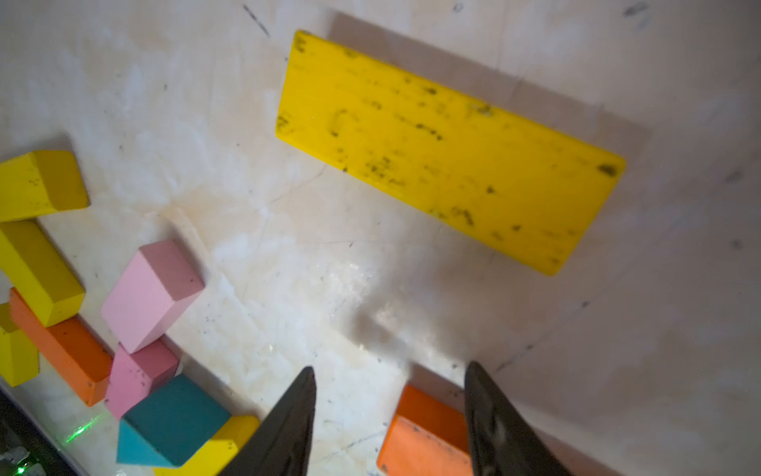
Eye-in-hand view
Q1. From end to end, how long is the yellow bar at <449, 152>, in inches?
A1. 3.6 inches

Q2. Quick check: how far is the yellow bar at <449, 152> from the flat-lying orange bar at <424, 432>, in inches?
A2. 3.5 inches

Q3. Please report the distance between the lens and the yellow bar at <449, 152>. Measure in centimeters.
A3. 7.1 centimeters

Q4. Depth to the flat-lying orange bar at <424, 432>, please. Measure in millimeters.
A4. 93 millimeters

